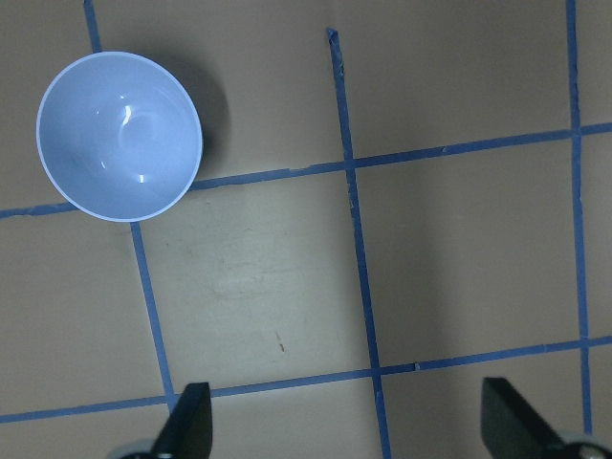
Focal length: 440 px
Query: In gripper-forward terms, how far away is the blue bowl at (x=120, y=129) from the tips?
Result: 30.7 cm
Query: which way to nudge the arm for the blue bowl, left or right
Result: Left
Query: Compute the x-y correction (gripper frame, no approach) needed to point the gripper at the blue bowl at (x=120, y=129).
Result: 20.6 cm to the left; 13.0 cm up
